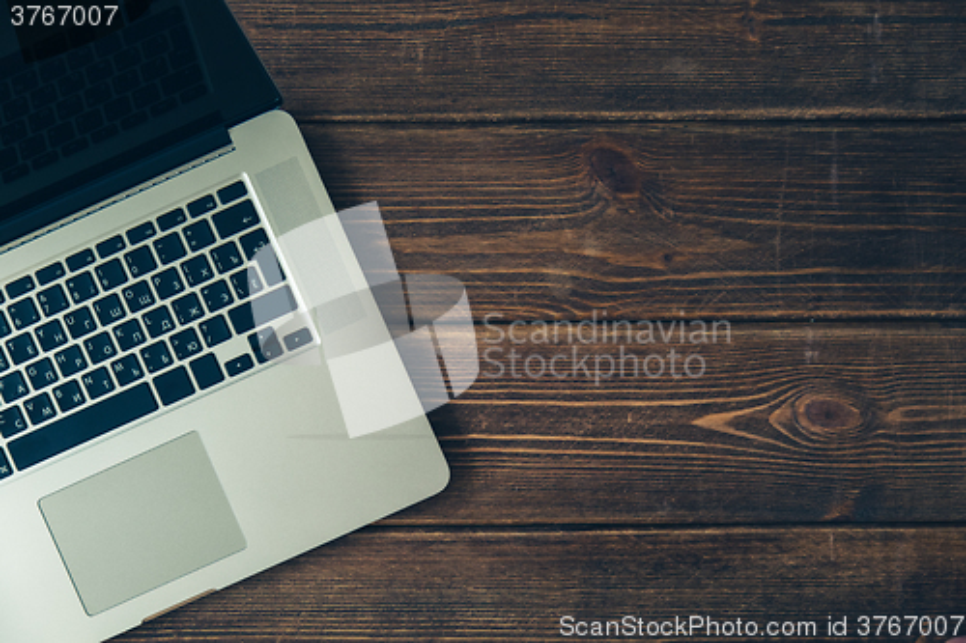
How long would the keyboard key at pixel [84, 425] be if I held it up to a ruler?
Roughly 9.2 centimetres.
